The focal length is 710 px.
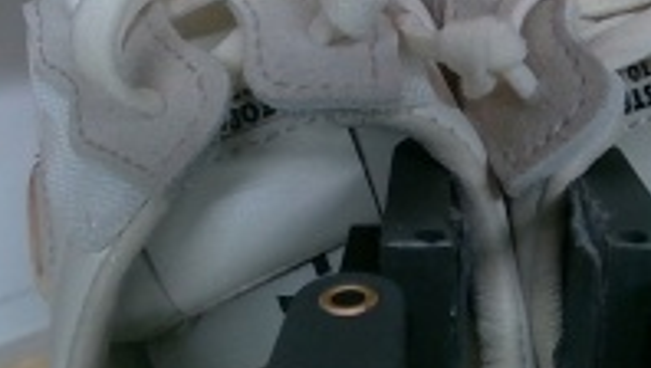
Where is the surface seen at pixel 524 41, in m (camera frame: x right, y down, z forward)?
(0.027, -0.020, 0.094)

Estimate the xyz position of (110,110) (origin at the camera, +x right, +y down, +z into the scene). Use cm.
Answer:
(-2.6, -0.9, 9.2)

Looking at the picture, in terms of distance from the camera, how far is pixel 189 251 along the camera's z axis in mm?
98

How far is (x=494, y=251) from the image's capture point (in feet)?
0.292

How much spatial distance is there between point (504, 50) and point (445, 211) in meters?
0.025

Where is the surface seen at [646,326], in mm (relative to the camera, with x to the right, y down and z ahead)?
(34, 15, 72)

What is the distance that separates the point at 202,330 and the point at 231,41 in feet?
0.135

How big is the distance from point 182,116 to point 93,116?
1.1 cm

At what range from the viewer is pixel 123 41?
0.315 ft

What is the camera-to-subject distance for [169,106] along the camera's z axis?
0.091 metres

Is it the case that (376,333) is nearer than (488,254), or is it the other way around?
(376,333)

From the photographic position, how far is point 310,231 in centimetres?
9.9

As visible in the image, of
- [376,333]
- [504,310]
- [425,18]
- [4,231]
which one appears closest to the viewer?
[376,333]

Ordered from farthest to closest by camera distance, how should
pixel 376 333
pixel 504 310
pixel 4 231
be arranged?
1. pixel 4 231
2. pixel 504 310
3. pixel 376 333

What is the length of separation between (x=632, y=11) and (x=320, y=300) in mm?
60

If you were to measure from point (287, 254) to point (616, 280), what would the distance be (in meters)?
0.045

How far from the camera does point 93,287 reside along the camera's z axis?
8.8 centimetres

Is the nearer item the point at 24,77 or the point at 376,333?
the point at 376,333

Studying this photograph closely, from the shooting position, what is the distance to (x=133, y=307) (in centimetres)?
9.7

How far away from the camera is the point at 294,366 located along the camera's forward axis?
6.3cm

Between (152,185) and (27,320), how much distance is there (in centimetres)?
8.8

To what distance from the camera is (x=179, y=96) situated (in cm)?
9.2

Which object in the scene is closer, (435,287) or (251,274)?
(435,287)
